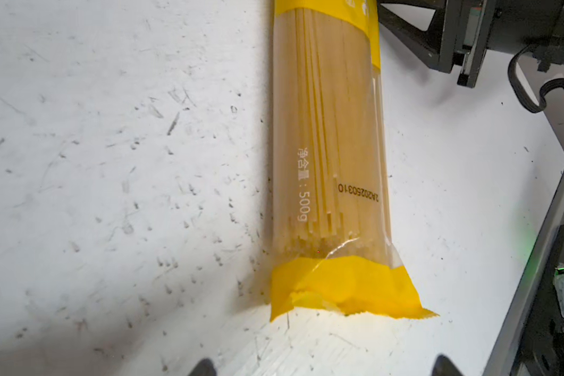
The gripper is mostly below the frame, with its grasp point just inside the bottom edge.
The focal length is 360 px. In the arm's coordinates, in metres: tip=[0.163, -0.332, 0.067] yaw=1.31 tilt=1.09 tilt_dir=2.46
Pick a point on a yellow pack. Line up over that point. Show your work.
Yellow pack: pixel (340, 271)
Where the gripper would land: (222, 373)
Offset right in the picture ≈ 0.034 m
Offset up in the picture ≈ 0.034 m
Picture right, in the arm's axes = (cos(yaw), sin(yaw)) = (cos(1.31), sin(1.31)) = (0.258, 0.966)
Picture up, in the arm's axes = (-sin(yaw), cos(yaw)) = (-0.966, 0.258)
Move = offset right · picture right + offset up · picture up = 0.034 · (0.258, 0.966) + 0.034 · (-0.966, 0.258) = (-0.024, 0.042) m
Target = tip + move = (0.163, -0.332) + (-0.024, 0.042) = (0.139, -0.290) m
Length of the move = √((-0.024)² + 0.042²) = 0.048 m
Already lined up (within 0.02 m)? 0.048 ≥ 0.02, so no
